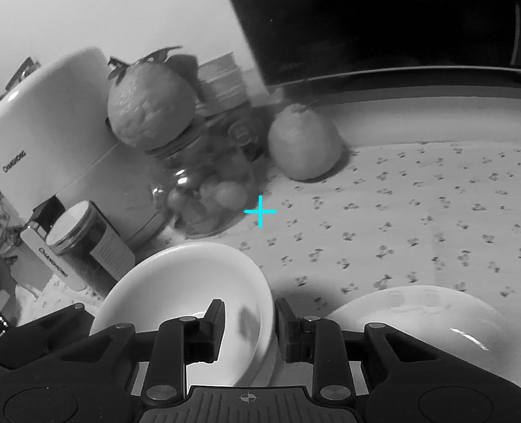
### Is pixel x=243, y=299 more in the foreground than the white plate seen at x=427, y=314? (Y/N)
Y

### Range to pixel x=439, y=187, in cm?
30.3 centimeters

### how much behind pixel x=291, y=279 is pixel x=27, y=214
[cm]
4.4 centimeters

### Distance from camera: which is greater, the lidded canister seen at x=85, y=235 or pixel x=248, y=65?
pixel x=248, y=65

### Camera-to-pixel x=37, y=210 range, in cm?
30.1 centimeters

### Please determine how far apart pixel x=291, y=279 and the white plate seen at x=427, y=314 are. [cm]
13.6 centimeters

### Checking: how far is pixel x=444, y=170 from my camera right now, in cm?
32.2 centimeters

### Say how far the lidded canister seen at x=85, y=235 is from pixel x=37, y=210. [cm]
10.5 centimeters

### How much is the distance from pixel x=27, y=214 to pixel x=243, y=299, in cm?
36.6 centimeters

